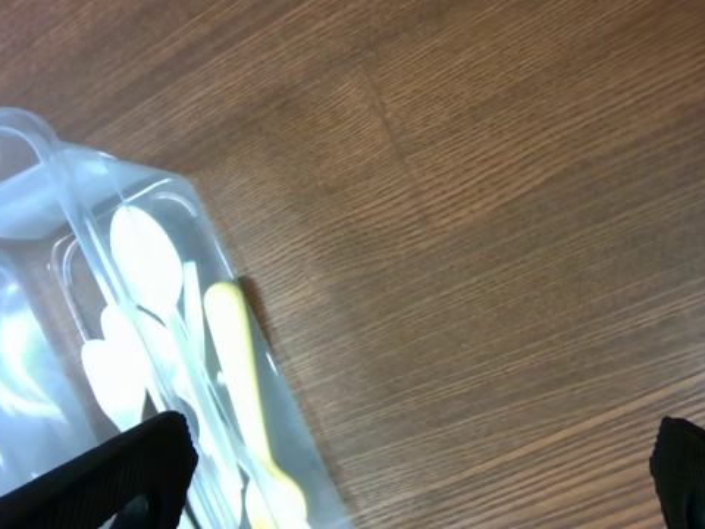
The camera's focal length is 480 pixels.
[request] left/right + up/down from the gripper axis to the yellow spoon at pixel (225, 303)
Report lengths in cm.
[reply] 11.0 cm left, 5.9 cm down
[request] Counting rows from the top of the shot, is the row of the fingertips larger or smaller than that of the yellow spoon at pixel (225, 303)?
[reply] larger
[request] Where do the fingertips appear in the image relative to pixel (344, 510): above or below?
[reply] above
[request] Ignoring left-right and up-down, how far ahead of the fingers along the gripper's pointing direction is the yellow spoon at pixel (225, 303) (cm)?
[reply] 15.9 cm
